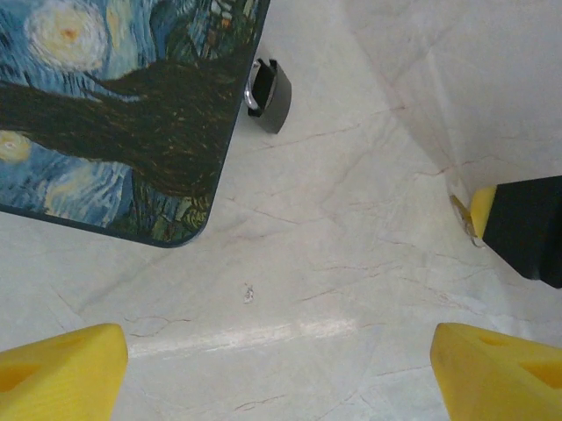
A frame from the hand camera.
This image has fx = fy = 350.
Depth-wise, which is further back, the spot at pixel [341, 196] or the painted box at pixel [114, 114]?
spot at pixel [341, 196]
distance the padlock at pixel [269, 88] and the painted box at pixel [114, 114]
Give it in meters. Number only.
0.085
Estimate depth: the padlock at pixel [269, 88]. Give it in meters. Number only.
0.177
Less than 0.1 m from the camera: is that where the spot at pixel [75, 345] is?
yes
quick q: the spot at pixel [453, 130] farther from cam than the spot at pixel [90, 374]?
yes
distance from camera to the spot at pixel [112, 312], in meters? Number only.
0.192
